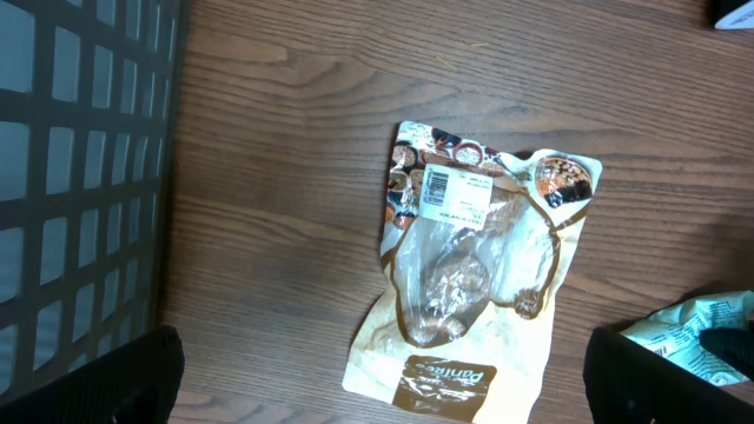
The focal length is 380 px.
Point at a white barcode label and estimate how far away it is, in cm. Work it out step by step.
Location: (456, 190)
Opposite edges: (422, 189), (487, 204)
Size in the image = √((487 − 422)² + (204 − 189)²) = 67 px
True size ≈ 4.8 cm
Depth = focal length × true size ÷ size in the image = 380 × 4.8 ÷ 67 = 27.2 cm
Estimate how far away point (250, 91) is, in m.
0.286
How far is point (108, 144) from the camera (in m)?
0.190
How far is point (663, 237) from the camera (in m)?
0.316
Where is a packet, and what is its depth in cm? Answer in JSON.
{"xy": [485, 212], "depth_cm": 27.7}
